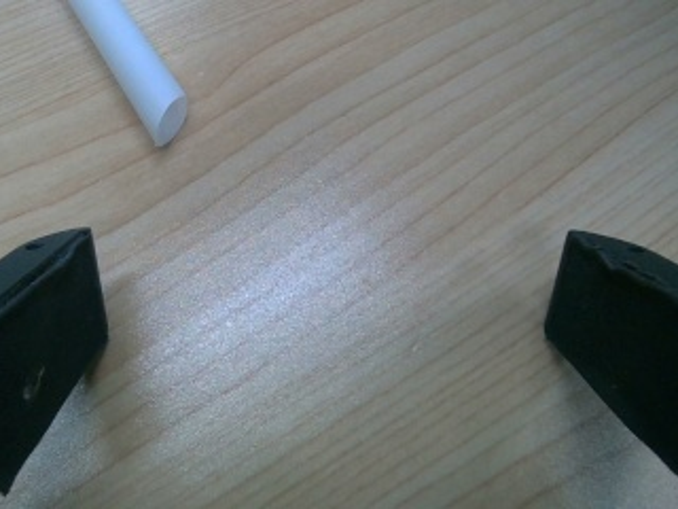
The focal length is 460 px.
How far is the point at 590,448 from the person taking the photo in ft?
0.311

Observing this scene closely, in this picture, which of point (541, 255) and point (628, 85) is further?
point (628, 85)

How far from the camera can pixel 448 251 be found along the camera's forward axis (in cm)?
10.8

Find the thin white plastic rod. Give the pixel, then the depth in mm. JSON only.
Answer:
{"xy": [128, 64], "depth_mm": 109}

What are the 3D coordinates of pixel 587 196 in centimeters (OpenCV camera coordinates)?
(6.0, -1.4, 11.7)

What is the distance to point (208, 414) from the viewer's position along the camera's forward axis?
89mm

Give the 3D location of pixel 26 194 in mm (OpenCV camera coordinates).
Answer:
(-74, -14, 103)

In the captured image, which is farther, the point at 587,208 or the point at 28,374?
the point at 587,208

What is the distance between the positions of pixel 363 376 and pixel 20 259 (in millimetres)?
66

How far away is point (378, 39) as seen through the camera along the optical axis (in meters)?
0.132

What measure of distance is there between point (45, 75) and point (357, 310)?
0.340ft

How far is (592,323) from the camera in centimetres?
7.7

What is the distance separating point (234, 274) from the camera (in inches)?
3.95

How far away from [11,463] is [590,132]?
0.465ft

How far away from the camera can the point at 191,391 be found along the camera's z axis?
0.090 m

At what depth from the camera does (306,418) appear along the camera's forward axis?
9.1 cm

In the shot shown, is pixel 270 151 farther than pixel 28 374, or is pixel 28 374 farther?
pixel 270 151

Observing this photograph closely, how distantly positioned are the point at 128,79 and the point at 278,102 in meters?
0.038
